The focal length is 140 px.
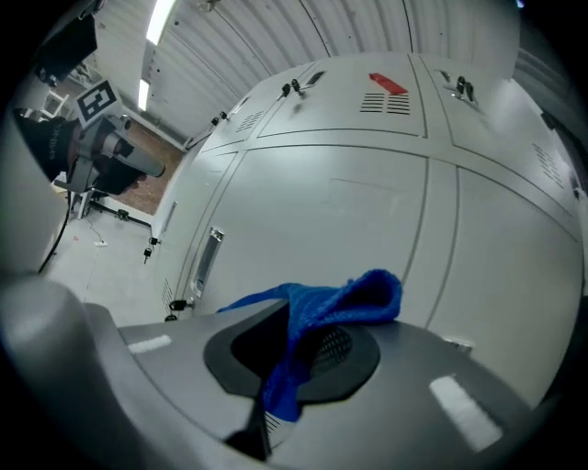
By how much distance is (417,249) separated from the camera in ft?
0.28

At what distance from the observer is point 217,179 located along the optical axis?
24.3 cm

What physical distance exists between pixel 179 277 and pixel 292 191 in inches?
10.31

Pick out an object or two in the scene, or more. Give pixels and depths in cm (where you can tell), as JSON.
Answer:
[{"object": "grey door", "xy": [367, 220], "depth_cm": 11.0}, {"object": "cloth", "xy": [342, 301]}]

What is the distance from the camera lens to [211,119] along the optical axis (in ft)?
6.76

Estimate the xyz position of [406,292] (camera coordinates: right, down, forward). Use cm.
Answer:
(8.2, 4.4, 8.3)

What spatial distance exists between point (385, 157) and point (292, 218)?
0.12m

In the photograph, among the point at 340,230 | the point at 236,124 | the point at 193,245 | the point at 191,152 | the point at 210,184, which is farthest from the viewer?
the point at 191,152

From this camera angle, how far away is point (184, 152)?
9.950 feet

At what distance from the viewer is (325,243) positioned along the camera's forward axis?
12.1cm

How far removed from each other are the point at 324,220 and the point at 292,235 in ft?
0.11

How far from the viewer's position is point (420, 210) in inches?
3.60

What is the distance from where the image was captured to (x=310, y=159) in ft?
0.51

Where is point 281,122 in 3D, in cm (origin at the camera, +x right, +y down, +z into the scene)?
(-2.6, -19.6, 20.8)

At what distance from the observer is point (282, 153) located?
0.18 metres

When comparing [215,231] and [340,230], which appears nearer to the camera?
[340,230]

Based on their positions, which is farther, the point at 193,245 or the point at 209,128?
the point at 209,128

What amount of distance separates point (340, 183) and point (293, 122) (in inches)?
6.05
